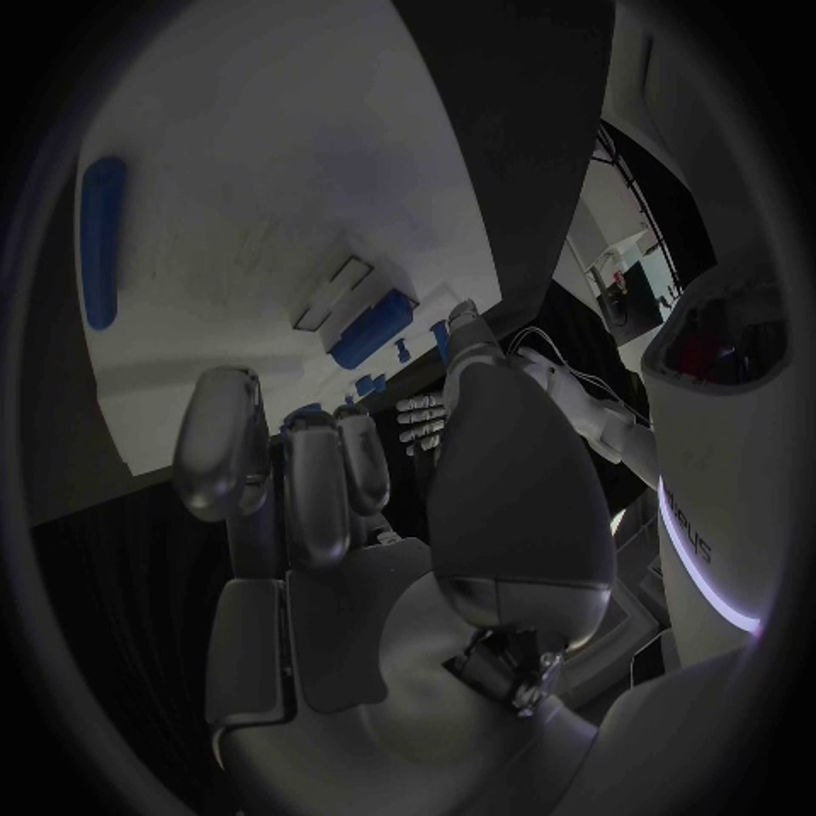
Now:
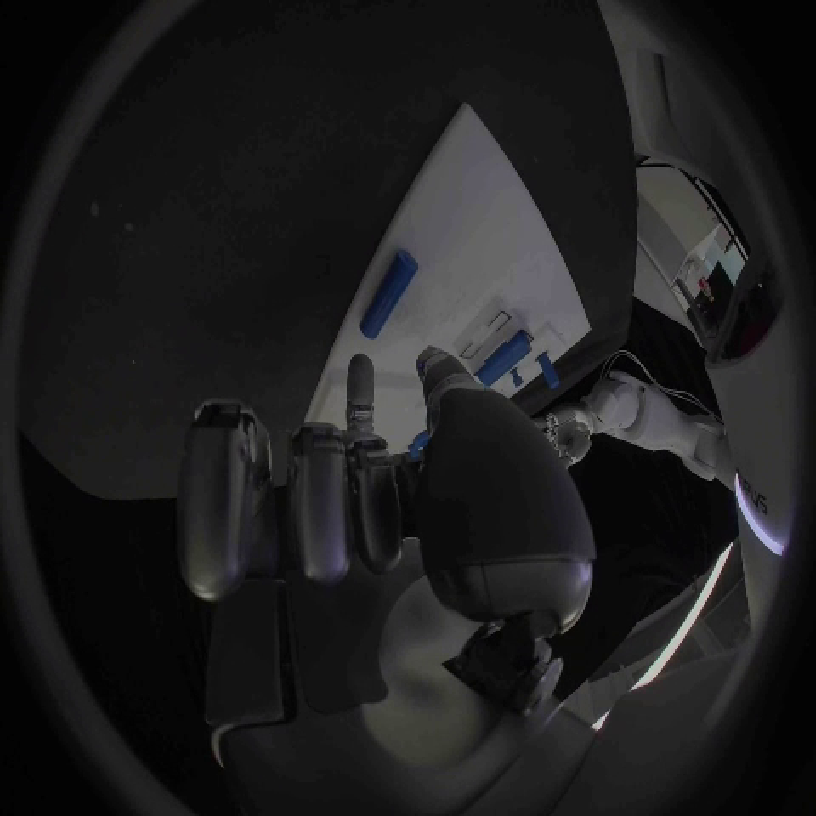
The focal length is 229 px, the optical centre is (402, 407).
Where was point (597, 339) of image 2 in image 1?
[506, 311]
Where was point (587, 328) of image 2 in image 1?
[497, 299]
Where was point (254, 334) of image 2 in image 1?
out of view
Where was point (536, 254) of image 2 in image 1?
[424, 162]
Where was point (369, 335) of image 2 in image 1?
[96, 324]
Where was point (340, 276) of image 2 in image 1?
out of view
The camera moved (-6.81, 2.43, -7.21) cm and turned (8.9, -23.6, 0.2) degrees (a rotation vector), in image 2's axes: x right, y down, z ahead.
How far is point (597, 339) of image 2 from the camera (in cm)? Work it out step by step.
Match in image 1: (506, 311)
Lens distortion: too large to triangulate
Estimated depth ≈ 37.6 cm
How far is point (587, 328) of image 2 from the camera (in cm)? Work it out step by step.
Match in image 1: (497, 299)
Lens distortion: too large to triangulate
Estimated depth ≈ 31.2 cm
